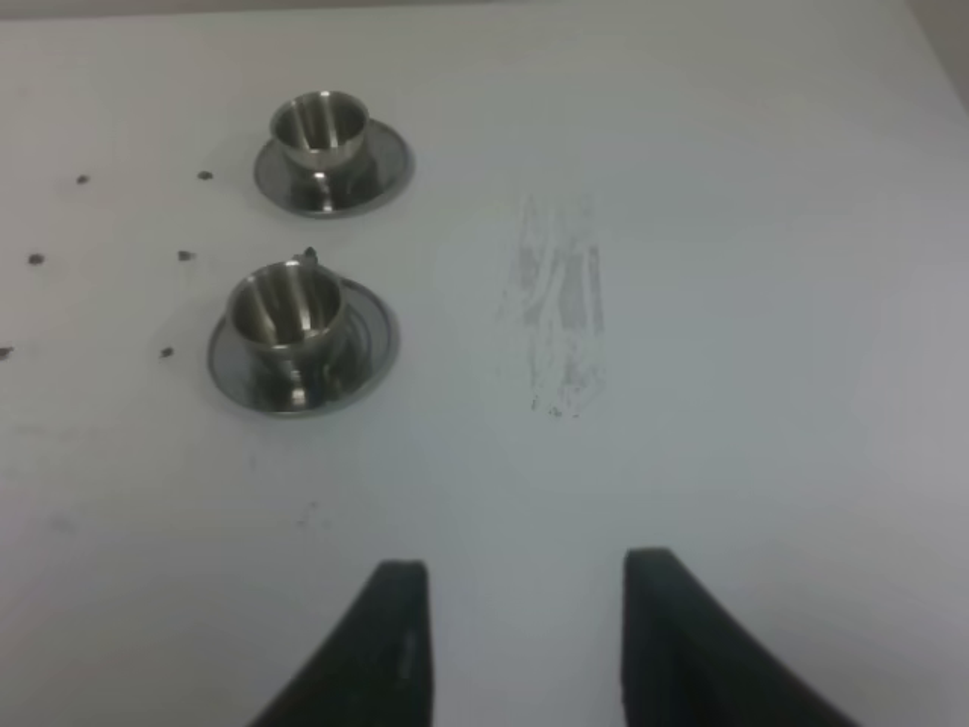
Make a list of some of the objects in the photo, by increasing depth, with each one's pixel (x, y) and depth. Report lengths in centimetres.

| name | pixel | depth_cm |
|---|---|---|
| metal cup | [291, 318] | 46.0 |
| metal saucer | [370, 353] | 46.4 |
| metal cup | [318, 134] | 55.3 |
| metal saucer | [383, 165] | 55.8 |

